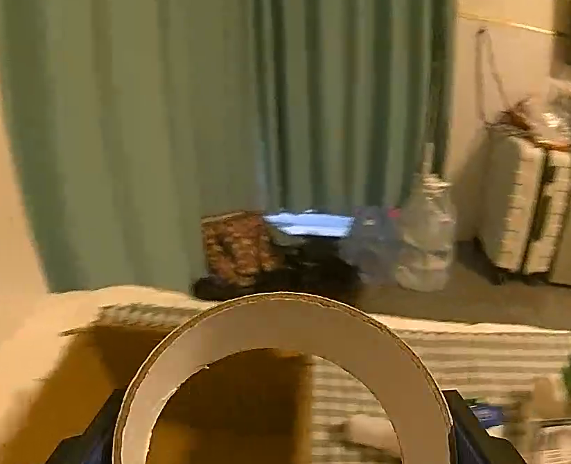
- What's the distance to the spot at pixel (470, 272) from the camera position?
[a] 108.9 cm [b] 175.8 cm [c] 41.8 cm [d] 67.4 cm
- [b]
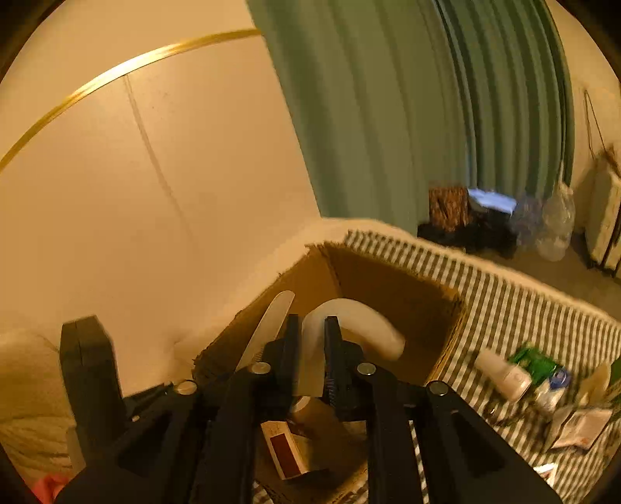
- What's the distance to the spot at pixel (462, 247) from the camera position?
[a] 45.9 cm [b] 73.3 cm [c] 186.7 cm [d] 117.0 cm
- [d]
